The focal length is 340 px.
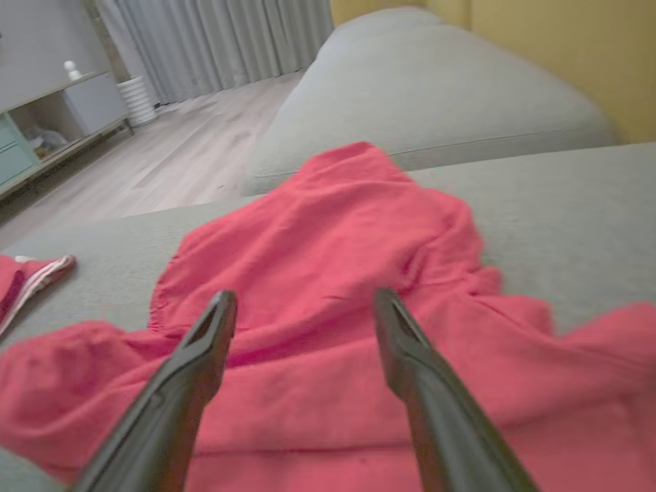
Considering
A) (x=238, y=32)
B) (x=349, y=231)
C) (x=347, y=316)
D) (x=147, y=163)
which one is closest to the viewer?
(x=347, y=316)

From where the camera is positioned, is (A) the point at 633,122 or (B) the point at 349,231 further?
(A) the point at 633,122

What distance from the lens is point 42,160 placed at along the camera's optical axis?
6.445 ft

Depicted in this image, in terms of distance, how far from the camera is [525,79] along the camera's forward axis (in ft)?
1.91

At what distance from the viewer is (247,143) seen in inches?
72.07

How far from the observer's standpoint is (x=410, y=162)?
48.8cm

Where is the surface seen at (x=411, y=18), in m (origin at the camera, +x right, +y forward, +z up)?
(0.372, 1.624, 1.029)

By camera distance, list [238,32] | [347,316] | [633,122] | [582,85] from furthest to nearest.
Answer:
[238,32] > [582,85] > [633,122] > [347,316]

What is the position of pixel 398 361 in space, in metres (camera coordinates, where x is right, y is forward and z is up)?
(0.017, 0.082, -0.028)

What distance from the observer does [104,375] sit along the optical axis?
16.2 centimetres

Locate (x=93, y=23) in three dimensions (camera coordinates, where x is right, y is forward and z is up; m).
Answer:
(-1.886, 2.646, 1.804)

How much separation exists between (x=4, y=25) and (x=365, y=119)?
2967 mm

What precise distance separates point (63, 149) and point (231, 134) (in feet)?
3.89

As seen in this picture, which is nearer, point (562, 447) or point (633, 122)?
point (562, 447)

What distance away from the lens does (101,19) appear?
8.747 ft

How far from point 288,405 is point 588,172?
0.29 meters

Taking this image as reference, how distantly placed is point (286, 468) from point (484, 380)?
84mm

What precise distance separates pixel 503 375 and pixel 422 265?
0.06 meters

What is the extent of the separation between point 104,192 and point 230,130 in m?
0.84

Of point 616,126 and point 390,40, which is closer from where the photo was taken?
point 616,126

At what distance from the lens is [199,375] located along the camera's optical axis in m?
0.07

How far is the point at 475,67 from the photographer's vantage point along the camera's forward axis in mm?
659

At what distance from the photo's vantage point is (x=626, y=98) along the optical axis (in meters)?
0.48
